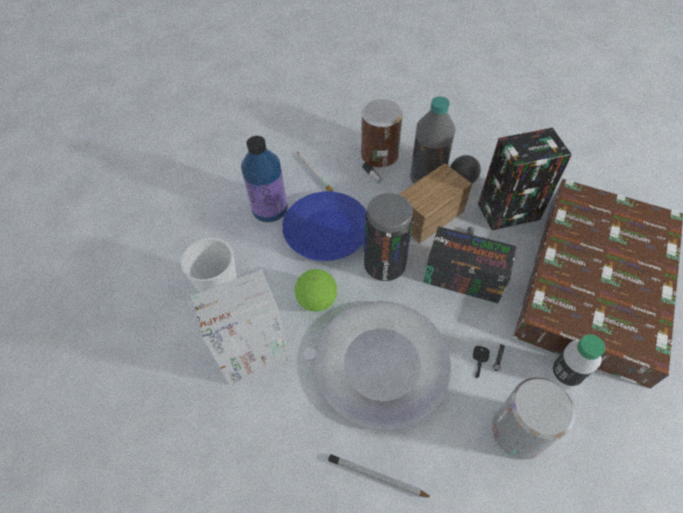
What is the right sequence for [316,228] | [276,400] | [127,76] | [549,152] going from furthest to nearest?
[127,76]
[316,228]
[549,152]
[276,400]

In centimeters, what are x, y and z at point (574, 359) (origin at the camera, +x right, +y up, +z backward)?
(30.6, -13.5, -66.0)

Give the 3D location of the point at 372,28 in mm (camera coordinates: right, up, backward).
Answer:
(77, 562, -1240)

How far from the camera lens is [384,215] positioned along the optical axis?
28.17 inches

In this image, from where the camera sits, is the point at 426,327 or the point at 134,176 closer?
the point at 426,327

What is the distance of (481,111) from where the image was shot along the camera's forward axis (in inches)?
41.66

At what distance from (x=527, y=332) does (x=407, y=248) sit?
0.21 m

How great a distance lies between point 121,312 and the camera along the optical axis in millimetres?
802

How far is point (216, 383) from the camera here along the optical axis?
0.73 meters

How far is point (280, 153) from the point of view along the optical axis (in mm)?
999

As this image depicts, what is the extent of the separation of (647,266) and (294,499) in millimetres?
619

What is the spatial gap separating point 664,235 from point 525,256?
0.21 meters

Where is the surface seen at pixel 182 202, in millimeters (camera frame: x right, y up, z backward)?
(-296, 101, -931)

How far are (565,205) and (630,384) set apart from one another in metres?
0.30

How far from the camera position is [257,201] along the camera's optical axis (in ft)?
2.80

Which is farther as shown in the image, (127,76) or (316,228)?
(127,76)

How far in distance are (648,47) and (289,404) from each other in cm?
115.4

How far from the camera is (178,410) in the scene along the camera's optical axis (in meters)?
0.71

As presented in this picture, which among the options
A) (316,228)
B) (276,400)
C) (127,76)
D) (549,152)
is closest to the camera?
(276,400)

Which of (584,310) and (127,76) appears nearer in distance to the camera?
(584,310)

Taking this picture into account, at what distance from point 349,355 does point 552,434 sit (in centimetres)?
29.3

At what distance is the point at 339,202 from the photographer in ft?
2.98

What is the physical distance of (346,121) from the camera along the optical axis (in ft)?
3.44
